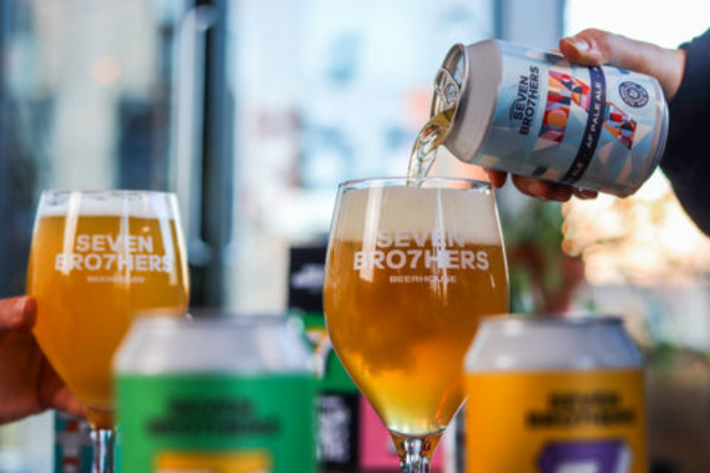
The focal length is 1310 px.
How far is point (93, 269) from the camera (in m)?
0.618
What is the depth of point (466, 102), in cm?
63.3
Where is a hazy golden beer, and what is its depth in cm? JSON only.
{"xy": [413, 296], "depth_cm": 58.4}
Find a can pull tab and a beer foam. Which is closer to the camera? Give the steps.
Can pull tab: at (444, 92), depth ≈ 68.8 cm
Beer foam: at (419, 212), depth ≈ 59.5 cm
Depths: 59.5 < 68.8
Closer: beer foam
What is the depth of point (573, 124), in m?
0.637
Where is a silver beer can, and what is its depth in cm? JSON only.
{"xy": [550, 117], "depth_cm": 63.4}
